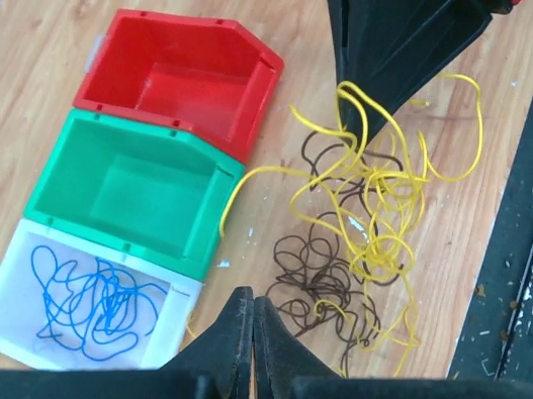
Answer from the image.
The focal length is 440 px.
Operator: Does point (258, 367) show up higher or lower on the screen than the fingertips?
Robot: lower
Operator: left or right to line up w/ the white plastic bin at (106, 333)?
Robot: left
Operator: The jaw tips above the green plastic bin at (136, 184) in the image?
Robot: no
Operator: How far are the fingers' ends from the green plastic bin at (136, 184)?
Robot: 37.4 cm
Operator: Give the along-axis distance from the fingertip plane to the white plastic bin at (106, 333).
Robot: 13.3 cm
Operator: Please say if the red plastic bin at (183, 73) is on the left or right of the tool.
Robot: left
